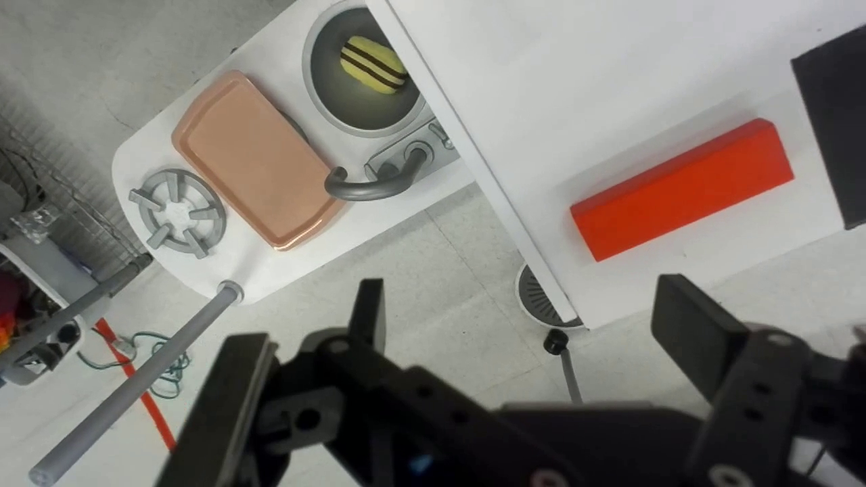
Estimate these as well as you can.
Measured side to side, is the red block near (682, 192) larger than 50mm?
No
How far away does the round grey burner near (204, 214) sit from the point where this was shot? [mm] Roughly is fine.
717mm
